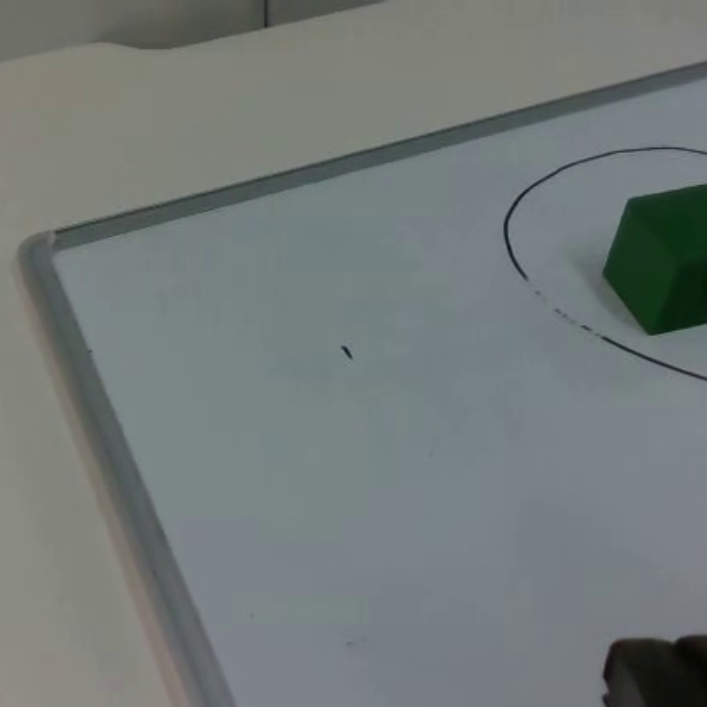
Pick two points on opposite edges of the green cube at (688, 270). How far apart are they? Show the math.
True size ≈ 6.9 cm
Edges: (672, 190), (699, 325)
Apparent size = √((699 - 672)² + (325 - 190)²) = 138 px
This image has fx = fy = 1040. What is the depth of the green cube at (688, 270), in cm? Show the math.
Depth = focal length × true size / apparent size = 1040 × 6.9 / 138 = 52.0 cm
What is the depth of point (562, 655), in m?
0.414
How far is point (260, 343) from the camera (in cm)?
53.1
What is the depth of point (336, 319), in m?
0.541
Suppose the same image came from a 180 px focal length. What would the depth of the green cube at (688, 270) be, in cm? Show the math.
Depth = focal length × true size / apparent size = 180 × 6.9 / 138 = 9.0 cm
